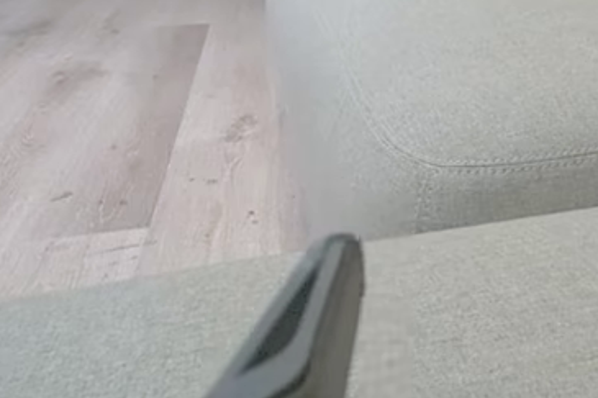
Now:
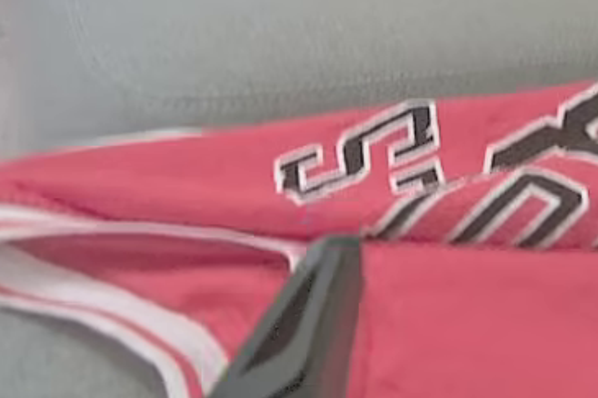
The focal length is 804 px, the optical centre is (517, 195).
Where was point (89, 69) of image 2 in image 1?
[382, 144]
